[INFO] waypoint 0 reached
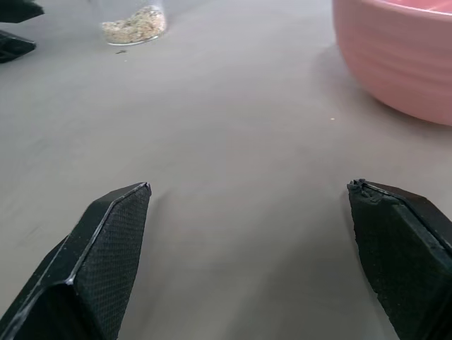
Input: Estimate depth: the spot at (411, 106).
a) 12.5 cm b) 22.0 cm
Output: a
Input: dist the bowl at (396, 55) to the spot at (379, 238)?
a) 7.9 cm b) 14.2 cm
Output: a
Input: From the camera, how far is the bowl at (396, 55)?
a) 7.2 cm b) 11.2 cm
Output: b
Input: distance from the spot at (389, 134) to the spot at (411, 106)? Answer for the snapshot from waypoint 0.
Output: 1.5 cm
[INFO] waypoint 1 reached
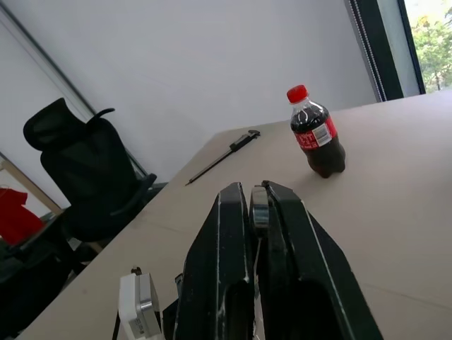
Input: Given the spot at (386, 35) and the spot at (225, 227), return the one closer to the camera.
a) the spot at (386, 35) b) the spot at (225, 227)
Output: b
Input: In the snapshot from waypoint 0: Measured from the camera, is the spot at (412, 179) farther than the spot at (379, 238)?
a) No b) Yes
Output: b
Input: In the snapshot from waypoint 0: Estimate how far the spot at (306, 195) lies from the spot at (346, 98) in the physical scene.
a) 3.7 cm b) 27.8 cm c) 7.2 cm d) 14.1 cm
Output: c
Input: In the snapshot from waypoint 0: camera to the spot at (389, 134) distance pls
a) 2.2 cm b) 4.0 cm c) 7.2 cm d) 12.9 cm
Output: d
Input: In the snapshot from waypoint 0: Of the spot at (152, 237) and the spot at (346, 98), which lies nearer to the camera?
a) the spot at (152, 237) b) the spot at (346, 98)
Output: a
